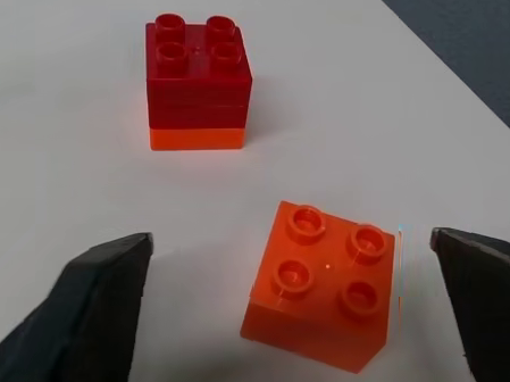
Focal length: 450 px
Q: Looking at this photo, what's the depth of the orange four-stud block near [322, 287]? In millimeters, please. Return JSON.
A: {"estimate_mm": 104}
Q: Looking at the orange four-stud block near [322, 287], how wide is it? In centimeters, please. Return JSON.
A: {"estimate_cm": 3.1}
